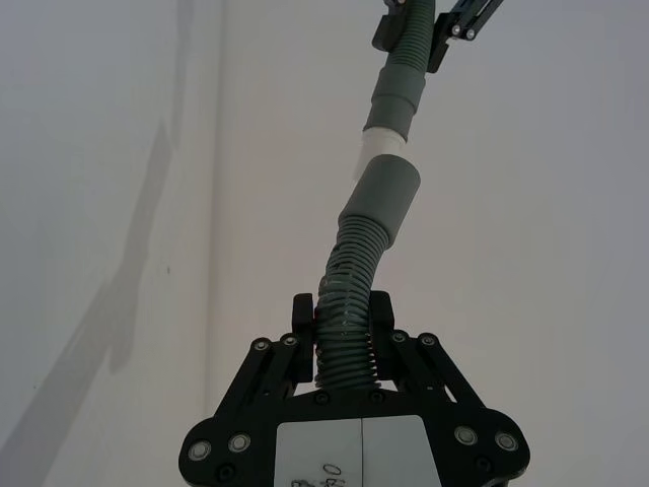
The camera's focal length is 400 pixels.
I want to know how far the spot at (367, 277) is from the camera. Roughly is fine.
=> approx. 16 cm
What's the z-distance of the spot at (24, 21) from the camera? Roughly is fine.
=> approx. 11 cm
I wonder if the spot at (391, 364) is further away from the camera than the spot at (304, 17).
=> no
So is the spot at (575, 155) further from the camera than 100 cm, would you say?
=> no
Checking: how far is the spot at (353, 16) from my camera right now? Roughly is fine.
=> approx. 54 cm
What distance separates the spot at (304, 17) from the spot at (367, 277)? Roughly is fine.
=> approx. 49 cm
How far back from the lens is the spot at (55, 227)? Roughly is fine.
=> approx. 13 cm
